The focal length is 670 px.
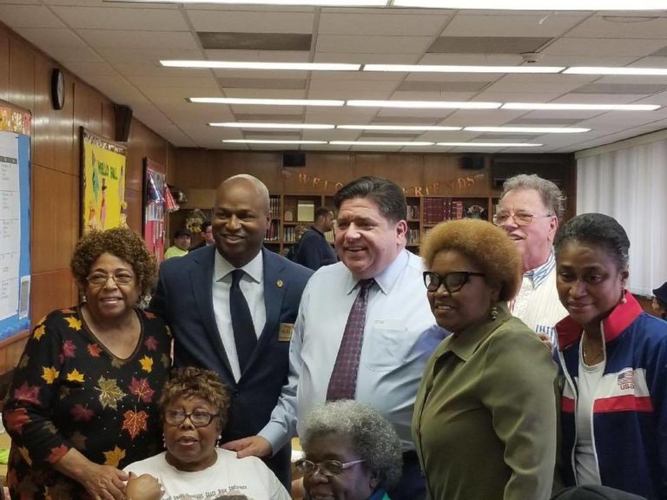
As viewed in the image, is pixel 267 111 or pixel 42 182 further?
pixel 267 111

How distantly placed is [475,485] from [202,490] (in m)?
0.92

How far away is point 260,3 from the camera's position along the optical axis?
3832mm

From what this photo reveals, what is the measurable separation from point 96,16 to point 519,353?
359 centimetres

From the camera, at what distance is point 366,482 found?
190cm

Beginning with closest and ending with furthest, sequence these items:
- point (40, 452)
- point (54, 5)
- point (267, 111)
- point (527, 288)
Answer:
point (40, 452)
point (527, 288)
point (54, 5)
point (267, 111)

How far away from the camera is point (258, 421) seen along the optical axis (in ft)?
7.91

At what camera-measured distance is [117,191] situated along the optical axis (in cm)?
708

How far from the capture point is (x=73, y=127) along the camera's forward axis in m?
5.80

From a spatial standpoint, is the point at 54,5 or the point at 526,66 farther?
the point at 526,66

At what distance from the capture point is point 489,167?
1205 cm

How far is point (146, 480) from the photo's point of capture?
2053 mm

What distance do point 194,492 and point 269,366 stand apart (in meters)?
0.51

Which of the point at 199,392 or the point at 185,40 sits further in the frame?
the point at 185,40

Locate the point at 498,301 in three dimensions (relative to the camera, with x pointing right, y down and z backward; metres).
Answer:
(0.43, 0.13, -1.74)

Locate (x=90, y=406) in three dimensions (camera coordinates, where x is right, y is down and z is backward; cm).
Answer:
(-76, 49, -210)

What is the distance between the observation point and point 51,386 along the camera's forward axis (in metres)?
2.09

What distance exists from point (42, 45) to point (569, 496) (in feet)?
15.7

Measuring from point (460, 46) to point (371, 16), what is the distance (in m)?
0.95

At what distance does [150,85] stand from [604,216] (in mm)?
5272

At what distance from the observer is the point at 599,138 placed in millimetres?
9766

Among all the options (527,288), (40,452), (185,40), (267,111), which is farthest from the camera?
(267,111)

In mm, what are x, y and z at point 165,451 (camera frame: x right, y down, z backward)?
(-554, 666, -2219)
